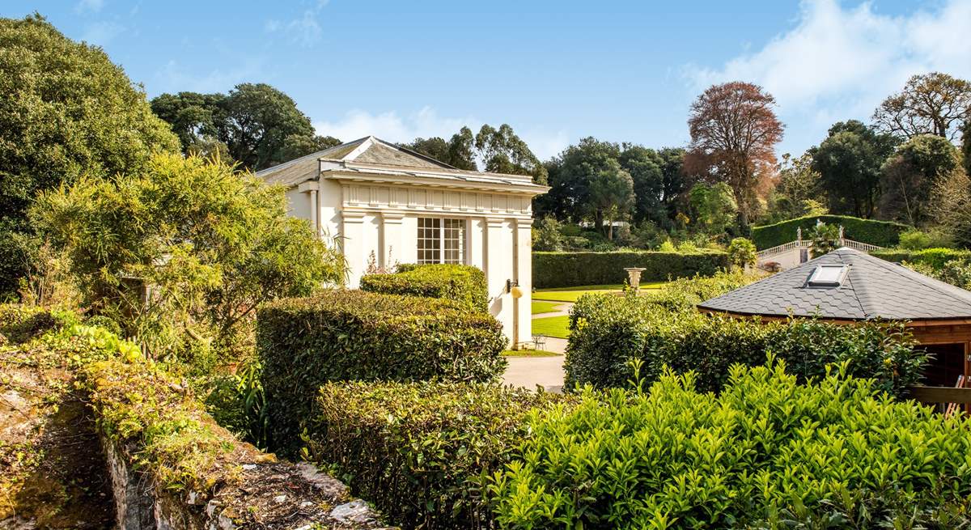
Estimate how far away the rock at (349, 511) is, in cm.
240.2
